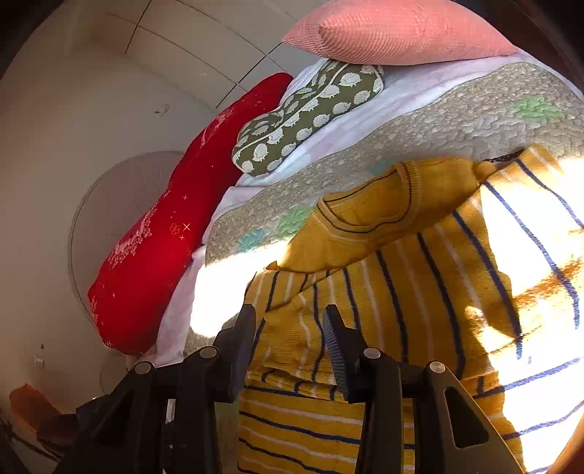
Which of pixel x=285, y=160 or the folded sleeve cuff at x=292, y=339 is the shorter distance from the camera?
Answer: the folded sleeve cuff at x=292, y=339
What's the distance between the folded sleeve cuff at x=292, y=339 and pixel x=98, y=284 in millimeters?
Answer: 830 mm
Is pixel x=98, y=284 located more distant from the camera compared to pixel x=278, y=74? Reply YES or NO.
Answer: NO
So how far away from us is pixel x=468, y=357 in this picture in millimeters?
Answer: 104 mm
Estimate depth: pixel x=468, y=236. (in millimeters)
Answer: 136 mm
